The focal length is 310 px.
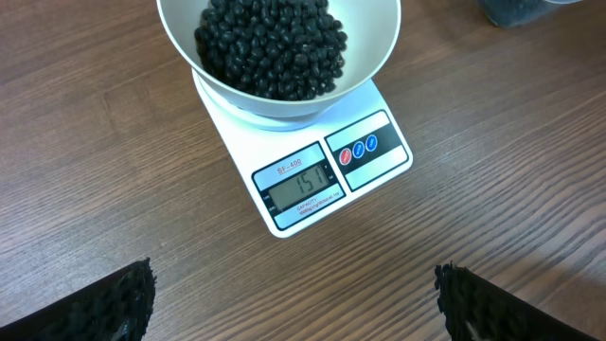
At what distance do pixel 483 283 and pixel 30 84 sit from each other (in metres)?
0.362

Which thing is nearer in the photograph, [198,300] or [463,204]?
[198,300]

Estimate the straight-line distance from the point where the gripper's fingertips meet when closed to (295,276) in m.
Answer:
0.183

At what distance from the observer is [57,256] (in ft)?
0.801

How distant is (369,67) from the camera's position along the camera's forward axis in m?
0.221

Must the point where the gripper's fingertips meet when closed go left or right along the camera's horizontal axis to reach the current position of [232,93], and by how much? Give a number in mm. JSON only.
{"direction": "left", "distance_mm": 44}

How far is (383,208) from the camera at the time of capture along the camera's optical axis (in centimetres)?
29.4

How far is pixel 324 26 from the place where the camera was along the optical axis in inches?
10.37

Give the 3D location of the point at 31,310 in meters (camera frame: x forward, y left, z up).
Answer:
(0.234, 0.209, -0.107)

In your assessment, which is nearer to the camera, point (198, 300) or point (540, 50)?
point (198, 300)

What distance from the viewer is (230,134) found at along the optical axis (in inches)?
10.36

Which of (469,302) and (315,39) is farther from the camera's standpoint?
(315,39)

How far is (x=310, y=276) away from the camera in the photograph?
10.67 inches

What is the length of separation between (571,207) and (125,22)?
1.633 ft

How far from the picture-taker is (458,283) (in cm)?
9.0

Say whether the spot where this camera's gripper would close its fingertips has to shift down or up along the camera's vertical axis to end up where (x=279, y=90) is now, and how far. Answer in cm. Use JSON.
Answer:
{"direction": "up", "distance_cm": 9.7}

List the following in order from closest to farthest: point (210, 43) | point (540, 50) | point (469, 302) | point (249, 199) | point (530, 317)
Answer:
point (530, 317)
point (469, 302)
point (210, 43)
point (249, 199)
point (540, 50)

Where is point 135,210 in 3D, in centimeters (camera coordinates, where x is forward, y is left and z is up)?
(26.0, 14.3, -3.4)

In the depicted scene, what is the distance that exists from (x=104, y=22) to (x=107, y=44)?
24 mm

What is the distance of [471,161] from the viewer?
1.050ft

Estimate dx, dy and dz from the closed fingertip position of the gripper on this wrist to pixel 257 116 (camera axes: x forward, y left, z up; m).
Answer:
(0.154, 0.037, 0.078)

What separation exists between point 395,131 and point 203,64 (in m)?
0.180

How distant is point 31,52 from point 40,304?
0.219 metres

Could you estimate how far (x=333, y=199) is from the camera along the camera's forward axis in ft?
0.894

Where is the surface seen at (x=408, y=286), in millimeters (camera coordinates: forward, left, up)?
(282, -96, -106)

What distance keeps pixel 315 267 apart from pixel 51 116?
26.8 centimetres

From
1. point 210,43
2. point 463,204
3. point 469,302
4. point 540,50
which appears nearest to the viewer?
point 469,302
